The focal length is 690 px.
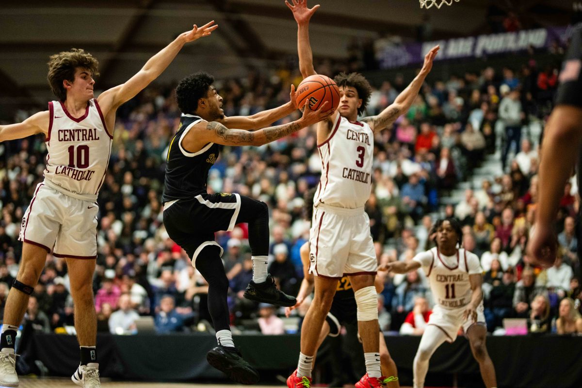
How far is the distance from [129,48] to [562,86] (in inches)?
969

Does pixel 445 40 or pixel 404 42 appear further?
pixel 404 42

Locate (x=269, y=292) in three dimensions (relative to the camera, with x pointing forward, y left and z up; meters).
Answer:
(5.76, 0.17, -0.82)

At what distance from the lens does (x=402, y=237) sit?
14305 millimetres

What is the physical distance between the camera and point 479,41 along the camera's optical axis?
64.7ft

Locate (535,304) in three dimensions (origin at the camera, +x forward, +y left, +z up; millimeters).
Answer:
(10156, -3570, -1620)

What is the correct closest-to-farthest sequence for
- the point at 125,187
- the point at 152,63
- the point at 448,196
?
1. the point at 152,63
2. the point at 448,196
3. the point at 125,187

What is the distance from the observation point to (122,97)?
623 cm

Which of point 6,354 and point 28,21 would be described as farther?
point 28,21

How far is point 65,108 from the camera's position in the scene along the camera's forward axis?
6.06 meters

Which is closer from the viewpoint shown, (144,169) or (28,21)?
(144,169)

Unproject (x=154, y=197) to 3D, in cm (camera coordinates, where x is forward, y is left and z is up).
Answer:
(1817, 356, -10)

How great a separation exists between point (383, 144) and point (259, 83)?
273 inches

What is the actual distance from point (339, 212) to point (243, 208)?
97 centimetres

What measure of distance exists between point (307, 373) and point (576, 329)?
517 centimetres

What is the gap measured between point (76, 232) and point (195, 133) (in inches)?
53.9

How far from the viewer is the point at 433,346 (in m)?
7.96

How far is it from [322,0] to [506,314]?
15932 mm

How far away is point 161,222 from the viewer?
1739 centimetres

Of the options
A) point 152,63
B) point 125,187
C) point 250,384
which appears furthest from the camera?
point 125,187

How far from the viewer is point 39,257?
5.88 metres

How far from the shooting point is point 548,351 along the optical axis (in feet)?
30.9

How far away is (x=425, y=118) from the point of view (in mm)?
17859
